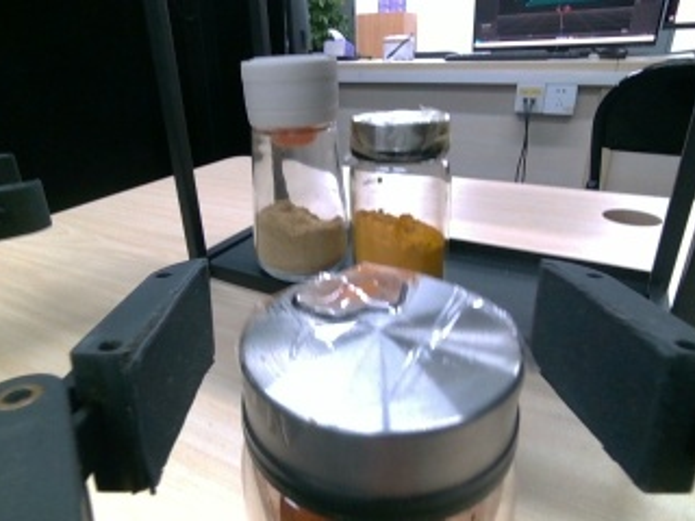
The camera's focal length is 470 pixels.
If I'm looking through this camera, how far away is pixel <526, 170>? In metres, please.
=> approx. 1.68m
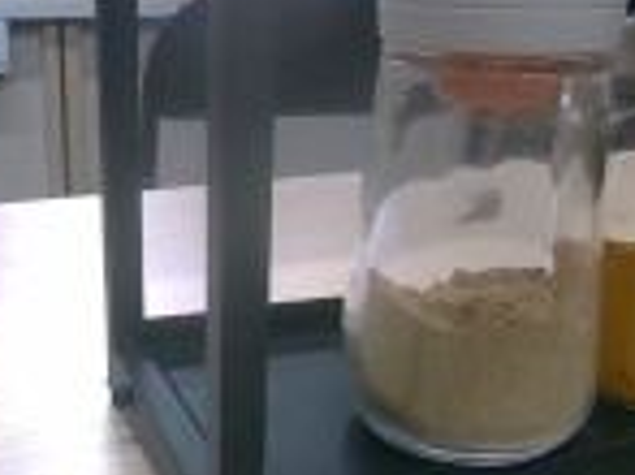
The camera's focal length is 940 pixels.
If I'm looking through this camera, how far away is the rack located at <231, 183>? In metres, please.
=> approx. 0.20m
